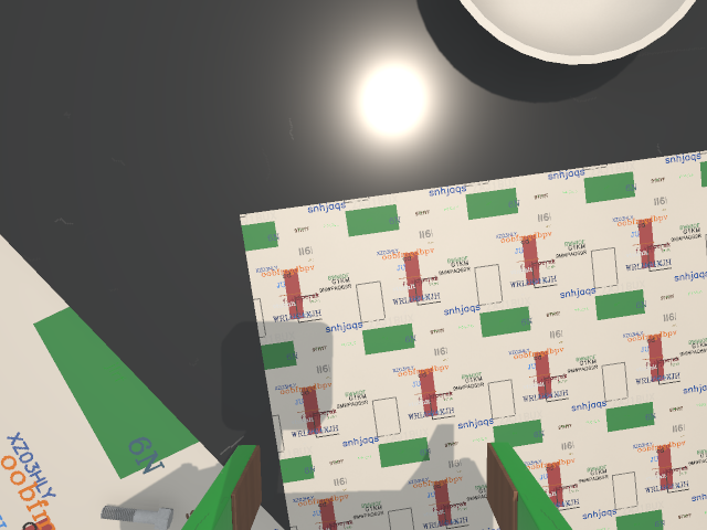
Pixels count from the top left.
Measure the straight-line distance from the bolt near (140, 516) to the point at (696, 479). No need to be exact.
243 millimetres
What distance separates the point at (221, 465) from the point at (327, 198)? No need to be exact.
123 millimetres
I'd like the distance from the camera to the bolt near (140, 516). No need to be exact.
195 millimetres
